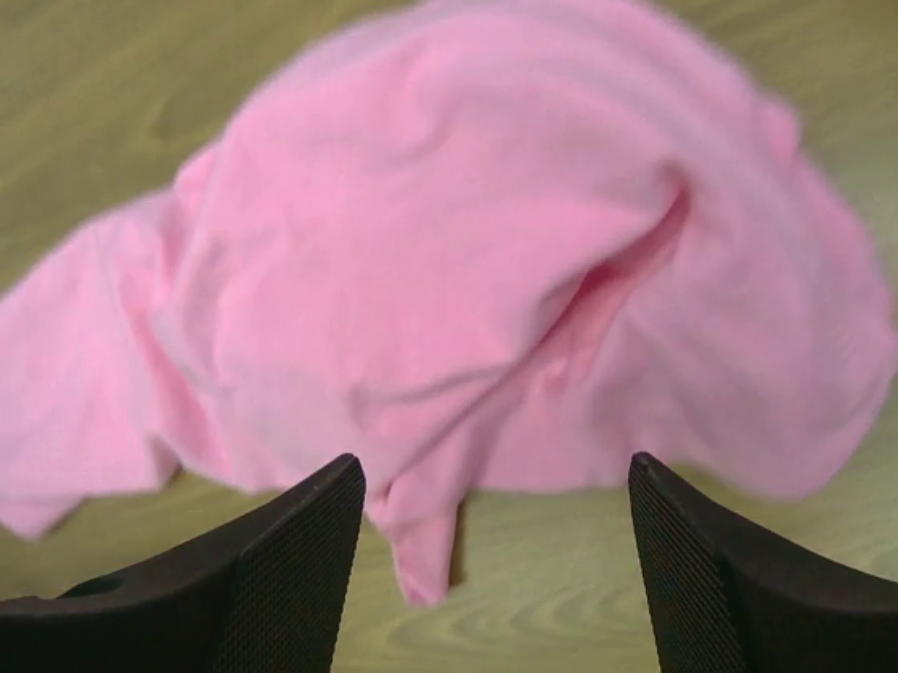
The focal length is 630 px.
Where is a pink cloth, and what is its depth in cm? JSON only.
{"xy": [511, 241], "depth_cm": 21.7}
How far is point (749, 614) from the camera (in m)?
0.073
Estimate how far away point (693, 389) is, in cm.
20.1
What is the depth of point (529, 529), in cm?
27.6
